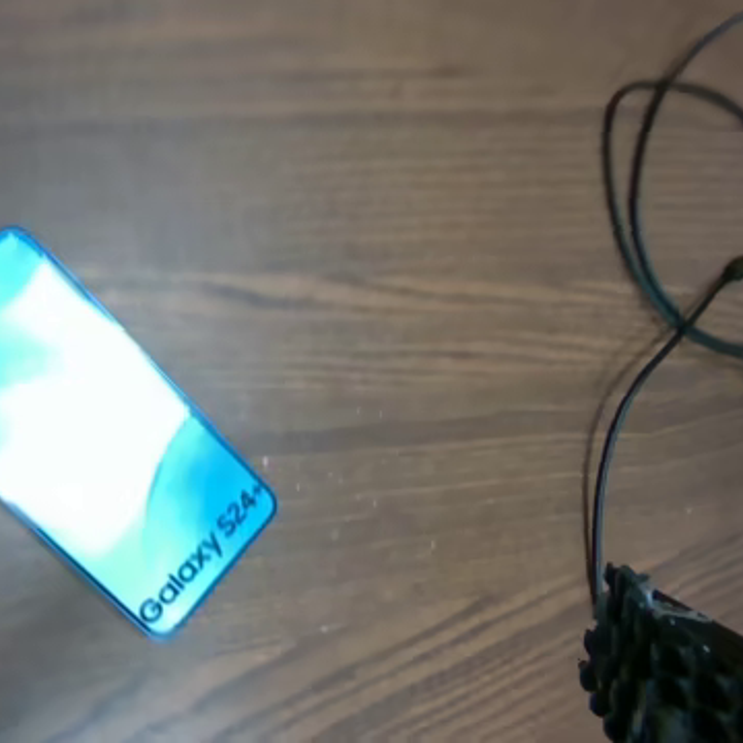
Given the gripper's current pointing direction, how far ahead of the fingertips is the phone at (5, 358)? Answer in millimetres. 154 millimetres
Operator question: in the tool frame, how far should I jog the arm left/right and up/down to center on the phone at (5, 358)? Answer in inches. 4.0 inches left, 1.3 inches down
